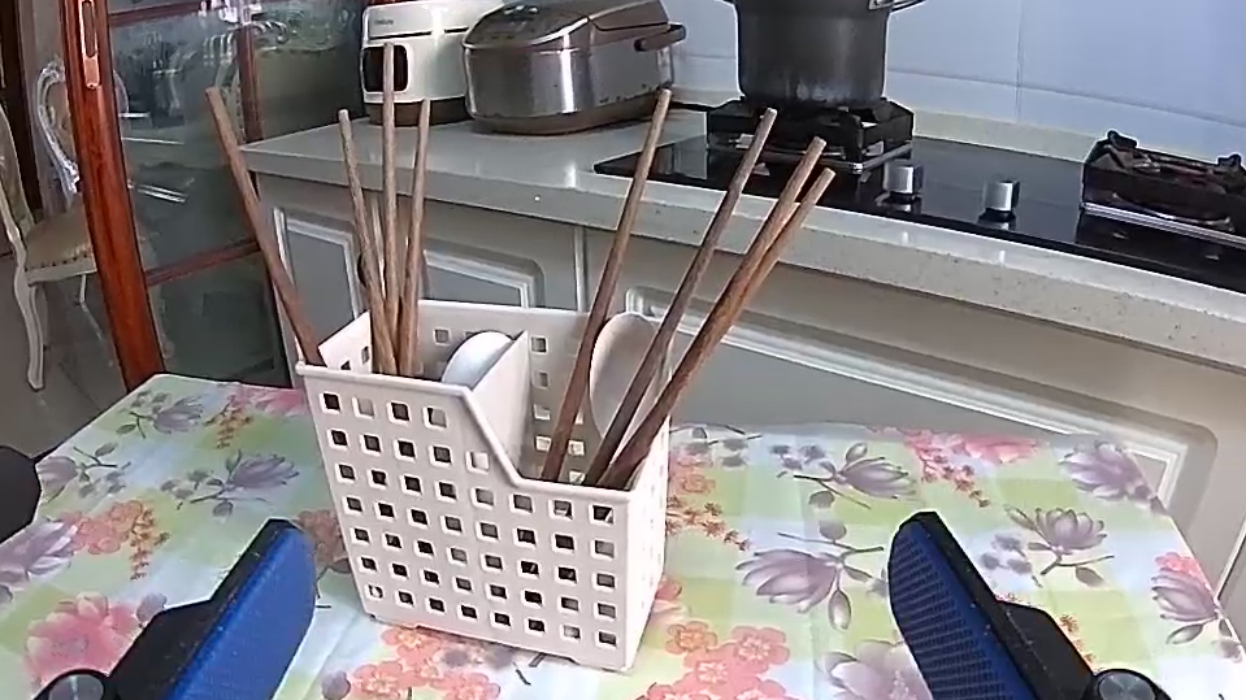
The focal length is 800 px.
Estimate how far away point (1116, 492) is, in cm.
45.3
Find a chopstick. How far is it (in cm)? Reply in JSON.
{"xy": [307, 348], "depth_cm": 32.0}
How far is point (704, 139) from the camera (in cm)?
104.5
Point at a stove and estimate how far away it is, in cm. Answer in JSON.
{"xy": [1136, 208], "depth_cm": 69.5}
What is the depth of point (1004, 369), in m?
0.64
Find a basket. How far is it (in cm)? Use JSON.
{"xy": [472, 548], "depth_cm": 34.0}
